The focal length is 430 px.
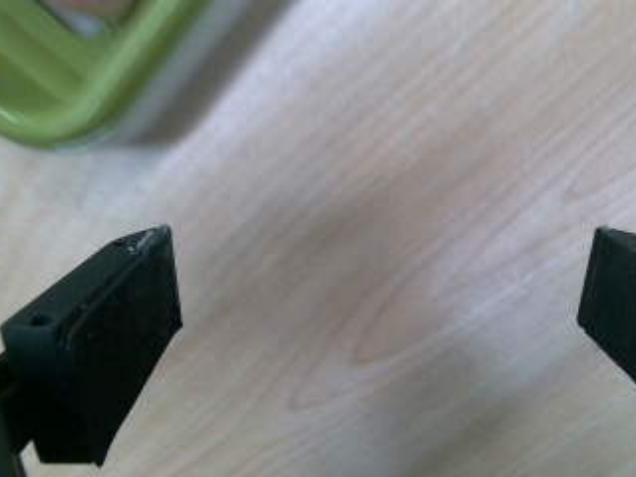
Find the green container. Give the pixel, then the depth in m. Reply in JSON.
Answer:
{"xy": [62, 80], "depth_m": 0.115}

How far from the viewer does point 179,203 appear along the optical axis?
136mm

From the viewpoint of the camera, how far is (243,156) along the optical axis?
0.13m

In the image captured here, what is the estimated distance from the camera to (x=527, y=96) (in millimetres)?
128

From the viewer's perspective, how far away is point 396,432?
153 mm

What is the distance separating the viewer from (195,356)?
14.7 centimetres

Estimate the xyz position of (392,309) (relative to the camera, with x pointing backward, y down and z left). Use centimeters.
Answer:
(-14.3, 2.4, -2.5)

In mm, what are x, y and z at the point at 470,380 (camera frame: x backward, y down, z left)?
(-149, 50, -53)

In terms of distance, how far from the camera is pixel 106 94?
0.10 m

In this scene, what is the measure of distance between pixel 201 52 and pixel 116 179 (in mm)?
46

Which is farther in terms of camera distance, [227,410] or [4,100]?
[227,410]

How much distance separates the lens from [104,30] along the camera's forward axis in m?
0.12

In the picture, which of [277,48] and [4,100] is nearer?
[4,100]

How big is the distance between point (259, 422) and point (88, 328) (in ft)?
0.34

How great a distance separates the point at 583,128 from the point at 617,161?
0.053ft

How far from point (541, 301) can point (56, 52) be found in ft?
0.54

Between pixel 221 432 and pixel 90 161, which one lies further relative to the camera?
pixel 221 432

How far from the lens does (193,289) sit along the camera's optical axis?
14.2cm
